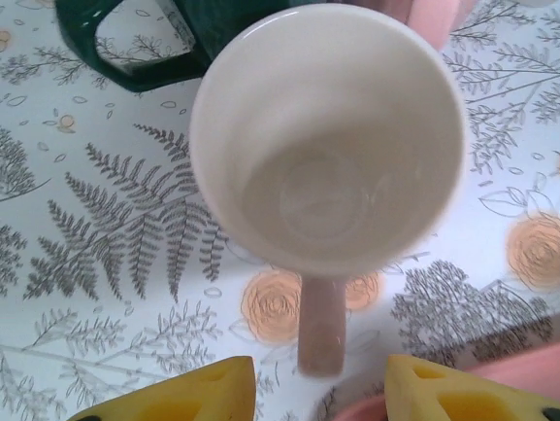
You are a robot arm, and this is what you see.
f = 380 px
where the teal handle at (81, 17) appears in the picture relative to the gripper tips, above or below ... Above
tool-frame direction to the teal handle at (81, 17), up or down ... Up
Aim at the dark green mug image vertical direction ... Up
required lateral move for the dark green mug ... Left
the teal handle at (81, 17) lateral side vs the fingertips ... Left
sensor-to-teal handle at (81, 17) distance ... 0.12 metres
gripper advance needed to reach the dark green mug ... 0.10 metres
